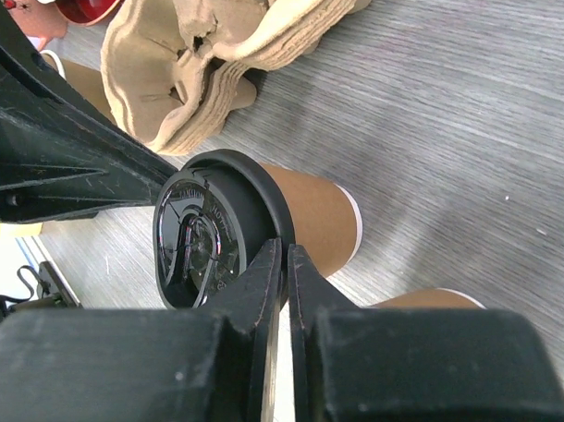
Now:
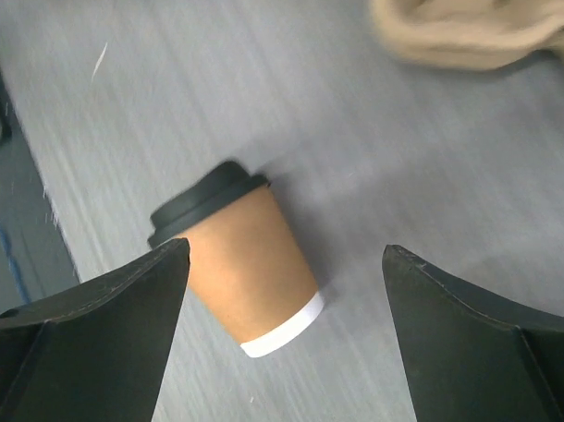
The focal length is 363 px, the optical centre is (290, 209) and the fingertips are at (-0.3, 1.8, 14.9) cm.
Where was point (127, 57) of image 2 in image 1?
[115, 254]
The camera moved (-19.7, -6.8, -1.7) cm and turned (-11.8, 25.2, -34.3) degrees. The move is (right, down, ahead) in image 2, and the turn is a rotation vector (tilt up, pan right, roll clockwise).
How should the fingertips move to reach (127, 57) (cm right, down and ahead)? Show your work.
In image 1: (115, 254)
Lens distortion: small
Without the rotation = (115, 254) rotated by (11.8, -25.2, 34.3) degrees = (-122, -33)
Shift in x = -122 - 127 = -249 px
Pixels from centre = -122 - 290 = -412 px
Depth = (focal length · move right - pixels from centre · move ahead) / shift = (363 · (-19.7) - (-412) · (-1.7)) / (-249) = (-7151.1 - 700.4) / (-249) = -7851.5 / (-249) = 31.5 cm
Right of the camera ≈ -14.4 cm
Down from the camera ≈ -13.3 cm
Offset = (right, down, depth) - fingertips = (-14.4, -13.3, 31.5) - (-0.3, 1.8, 14.9) = (-14.1, -15.1, 16.6) cm
Is that point where the fingertips would close? no
